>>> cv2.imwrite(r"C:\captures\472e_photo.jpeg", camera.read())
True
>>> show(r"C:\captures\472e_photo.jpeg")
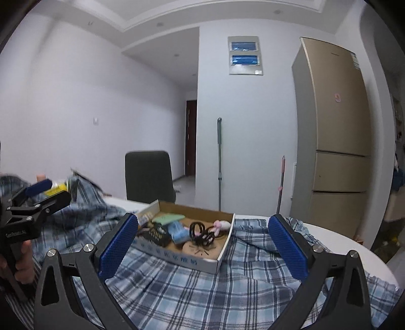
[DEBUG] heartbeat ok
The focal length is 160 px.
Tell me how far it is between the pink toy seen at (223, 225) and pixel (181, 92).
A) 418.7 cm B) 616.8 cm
A
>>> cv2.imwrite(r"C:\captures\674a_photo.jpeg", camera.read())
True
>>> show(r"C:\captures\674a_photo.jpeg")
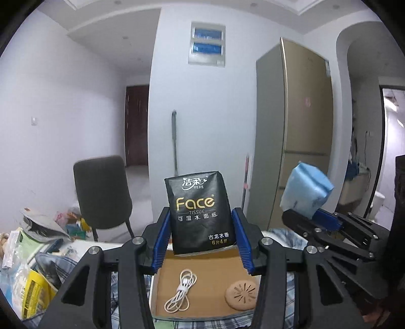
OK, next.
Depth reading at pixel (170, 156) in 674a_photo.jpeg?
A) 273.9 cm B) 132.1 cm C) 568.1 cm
B
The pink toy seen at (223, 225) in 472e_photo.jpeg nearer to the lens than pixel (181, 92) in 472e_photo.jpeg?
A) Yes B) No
A
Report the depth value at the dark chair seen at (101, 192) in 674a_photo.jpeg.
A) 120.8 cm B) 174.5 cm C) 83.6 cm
C
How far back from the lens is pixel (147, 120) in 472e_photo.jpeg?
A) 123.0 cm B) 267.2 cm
B
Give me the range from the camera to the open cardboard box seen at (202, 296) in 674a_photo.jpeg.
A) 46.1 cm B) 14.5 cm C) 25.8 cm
C
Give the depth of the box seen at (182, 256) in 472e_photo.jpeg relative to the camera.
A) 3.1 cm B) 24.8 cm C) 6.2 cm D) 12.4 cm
B
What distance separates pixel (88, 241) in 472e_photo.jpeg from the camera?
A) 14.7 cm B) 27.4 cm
B
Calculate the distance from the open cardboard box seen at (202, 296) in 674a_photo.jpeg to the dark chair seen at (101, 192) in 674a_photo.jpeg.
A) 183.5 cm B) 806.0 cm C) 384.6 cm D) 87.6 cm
D
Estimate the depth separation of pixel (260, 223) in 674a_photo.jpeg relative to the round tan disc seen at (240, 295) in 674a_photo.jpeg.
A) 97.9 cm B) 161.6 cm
A
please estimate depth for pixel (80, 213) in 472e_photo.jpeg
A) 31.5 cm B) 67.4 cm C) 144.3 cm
A
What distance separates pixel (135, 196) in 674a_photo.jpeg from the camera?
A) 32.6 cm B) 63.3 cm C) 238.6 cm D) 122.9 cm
C
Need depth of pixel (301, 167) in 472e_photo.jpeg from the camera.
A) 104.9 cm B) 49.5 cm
A
